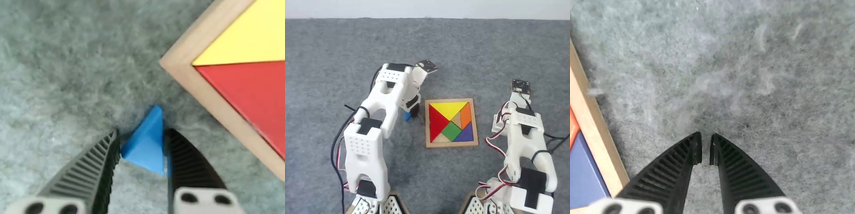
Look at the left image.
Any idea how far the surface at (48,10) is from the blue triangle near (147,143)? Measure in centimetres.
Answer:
approx. 7.8 centimetres
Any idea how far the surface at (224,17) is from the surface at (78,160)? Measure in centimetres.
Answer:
approx. 8.8 centimetres
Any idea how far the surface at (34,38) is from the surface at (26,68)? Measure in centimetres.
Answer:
approx. 1.5 centimetres
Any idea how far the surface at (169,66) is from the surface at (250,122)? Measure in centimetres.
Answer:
approx. 5.2 centimetres
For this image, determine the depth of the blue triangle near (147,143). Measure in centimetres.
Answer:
approx. 10.8 centimetres
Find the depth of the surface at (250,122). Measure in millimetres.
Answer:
approx. 104 millimetres
